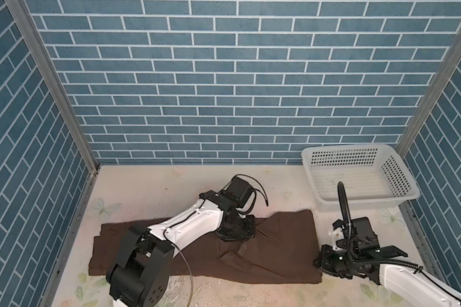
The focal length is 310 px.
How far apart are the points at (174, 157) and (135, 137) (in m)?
0.17
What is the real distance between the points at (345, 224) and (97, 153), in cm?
96.7
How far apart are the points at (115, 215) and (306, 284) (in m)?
0.67
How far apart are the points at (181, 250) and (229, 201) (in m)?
0.17
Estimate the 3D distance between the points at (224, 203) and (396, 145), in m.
0.84
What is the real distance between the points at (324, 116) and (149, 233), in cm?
79.5
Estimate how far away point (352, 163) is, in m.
1.20
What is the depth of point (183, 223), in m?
0.60
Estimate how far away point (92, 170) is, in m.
1.26
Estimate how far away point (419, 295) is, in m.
0.53
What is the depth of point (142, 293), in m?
0.53
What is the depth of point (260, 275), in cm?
92.0
